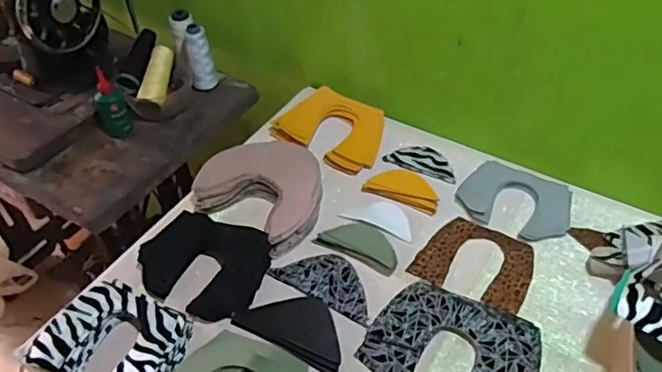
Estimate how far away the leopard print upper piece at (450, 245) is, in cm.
78.2
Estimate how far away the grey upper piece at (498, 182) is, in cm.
84.3
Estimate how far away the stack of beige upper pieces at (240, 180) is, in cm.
85.4
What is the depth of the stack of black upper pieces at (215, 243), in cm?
77.0
